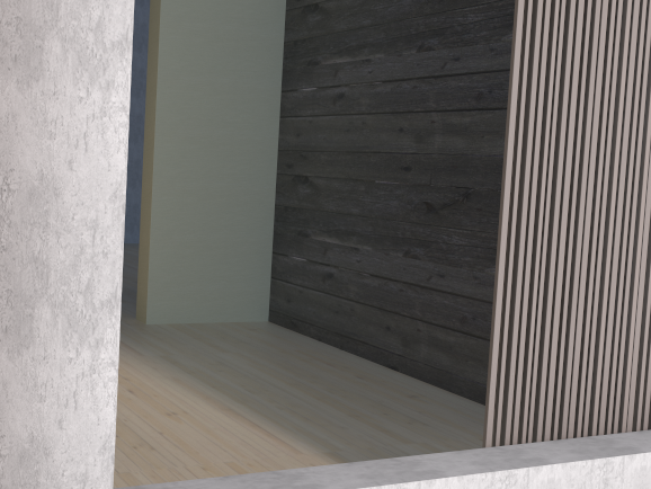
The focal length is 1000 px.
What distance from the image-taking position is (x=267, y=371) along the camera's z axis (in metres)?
4.81

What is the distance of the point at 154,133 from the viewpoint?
5.86 m

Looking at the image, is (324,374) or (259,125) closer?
(324,374)

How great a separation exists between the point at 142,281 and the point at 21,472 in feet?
13.5

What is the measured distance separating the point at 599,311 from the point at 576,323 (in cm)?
10

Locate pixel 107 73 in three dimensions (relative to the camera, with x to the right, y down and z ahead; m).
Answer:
(-0.42, -0.33, 1.93)

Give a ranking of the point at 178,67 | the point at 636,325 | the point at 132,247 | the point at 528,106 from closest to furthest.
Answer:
the point at 528,106 → the point at 636,325 → the point at 178,67 → the point at 132,247

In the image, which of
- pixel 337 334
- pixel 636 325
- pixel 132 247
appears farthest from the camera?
pixel 132 247

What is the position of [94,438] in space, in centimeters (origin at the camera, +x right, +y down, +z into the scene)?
(-46, 38, 199)

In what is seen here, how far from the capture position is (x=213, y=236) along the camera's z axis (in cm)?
609

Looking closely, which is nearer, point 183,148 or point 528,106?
point 528,106

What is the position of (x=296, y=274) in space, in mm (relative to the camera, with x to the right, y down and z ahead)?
(-170, 178, 5972)

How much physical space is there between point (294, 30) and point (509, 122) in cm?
359

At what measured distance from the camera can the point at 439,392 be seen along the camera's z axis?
454 cm

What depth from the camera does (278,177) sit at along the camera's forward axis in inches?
245

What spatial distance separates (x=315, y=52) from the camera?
5.80m

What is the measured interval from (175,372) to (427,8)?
2097mm

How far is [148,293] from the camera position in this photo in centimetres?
593

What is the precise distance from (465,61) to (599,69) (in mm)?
1747

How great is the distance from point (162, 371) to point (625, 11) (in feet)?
9.05

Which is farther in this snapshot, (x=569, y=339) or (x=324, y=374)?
(x=324, y=374)

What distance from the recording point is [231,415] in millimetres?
3938

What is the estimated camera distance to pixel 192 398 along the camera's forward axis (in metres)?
4.18
